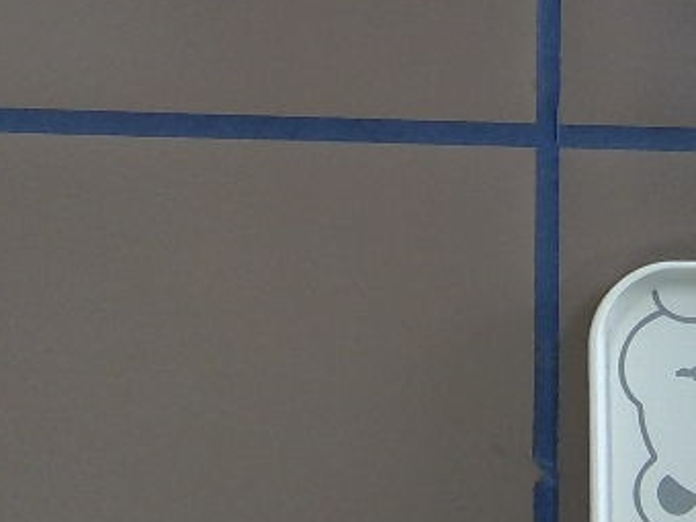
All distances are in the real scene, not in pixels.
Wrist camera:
Q: If I drew a straight line from the spot at (164, 209) to the spot at (412, 89), how long would it be? Roughly is fine.
A: 112 mm
Q: Tell me the distance from the viewpoint to the spot at (123, 520). Roughly is fine.
A: 380 mm
Q: Please report the distance between the lens and the spot at (9, 494). Roughly is fine.
A: 379 mm
Q: what is distance of the spot at (443, 371) to the camera
Roughly is fine.
A: 384 mm
Q: How far is the spot at (443, 371) to the spot at (82, 445)? Roughly is fine.
A: 145 mm
Q: The spot at (412, 89) is less than 200 mm from camera, true?
A: no
Q: distance camera the spot at (82, 445)
Roughly is fine.
A: 380 mm
Q: Say the depth of the spot at (91, 258). Roughly is fine.
A: 382 mm
